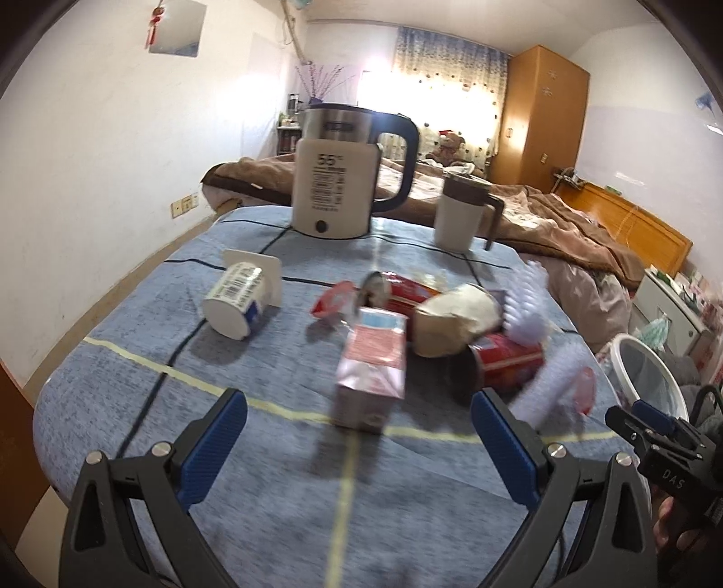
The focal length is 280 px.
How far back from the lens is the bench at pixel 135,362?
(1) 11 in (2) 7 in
2

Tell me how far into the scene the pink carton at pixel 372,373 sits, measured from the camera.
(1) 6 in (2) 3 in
1

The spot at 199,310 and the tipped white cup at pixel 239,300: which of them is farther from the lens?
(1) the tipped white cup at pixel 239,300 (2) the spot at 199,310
2

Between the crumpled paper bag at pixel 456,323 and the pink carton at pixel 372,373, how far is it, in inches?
3 in.

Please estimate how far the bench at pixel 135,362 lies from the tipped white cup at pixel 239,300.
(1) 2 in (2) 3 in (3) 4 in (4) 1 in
3

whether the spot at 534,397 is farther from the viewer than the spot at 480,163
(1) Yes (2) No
2

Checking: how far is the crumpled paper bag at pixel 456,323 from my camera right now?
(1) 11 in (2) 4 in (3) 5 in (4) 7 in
4

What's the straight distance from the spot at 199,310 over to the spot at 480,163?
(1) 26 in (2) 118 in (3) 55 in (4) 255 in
2

